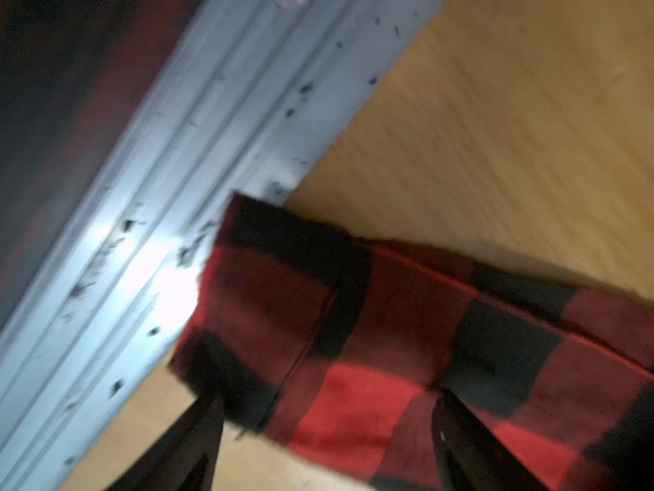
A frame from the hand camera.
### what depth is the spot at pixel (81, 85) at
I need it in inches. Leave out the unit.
3.3

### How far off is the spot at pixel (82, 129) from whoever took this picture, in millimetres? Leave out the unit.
86

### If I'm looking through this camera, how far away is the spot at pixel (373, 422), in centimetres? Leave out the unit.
11.1

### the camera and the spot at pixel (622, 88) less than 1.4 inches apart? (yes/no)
No

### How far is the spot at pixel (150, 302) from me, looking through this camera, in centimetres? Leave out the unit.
10.2

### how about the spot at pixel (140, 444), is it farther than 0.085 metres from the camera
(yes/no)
Yes

